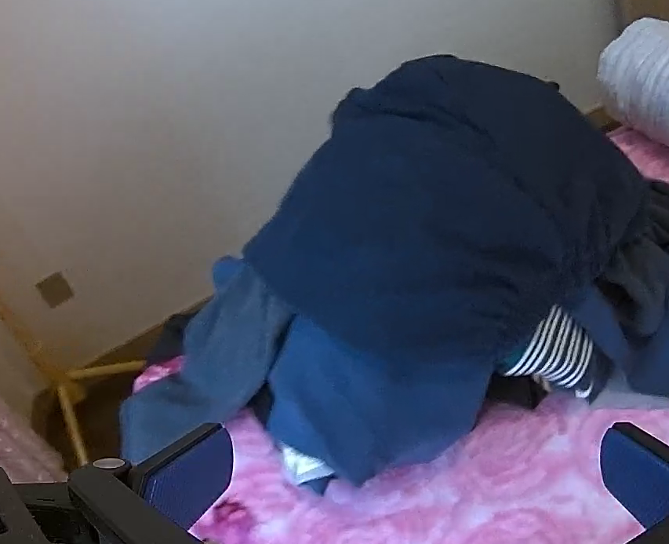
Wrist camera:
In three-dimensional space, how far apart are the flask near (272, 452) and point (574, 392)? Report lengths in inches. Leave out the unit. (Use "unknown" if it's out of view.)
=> unknown
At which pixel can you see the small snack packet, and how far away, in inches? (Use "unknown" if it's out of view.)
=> unknown
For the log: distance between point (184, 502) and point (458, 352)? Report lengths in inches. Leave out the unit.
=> 12.8
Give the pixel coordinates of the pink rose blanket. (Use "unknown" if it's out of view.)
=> (492, 537)
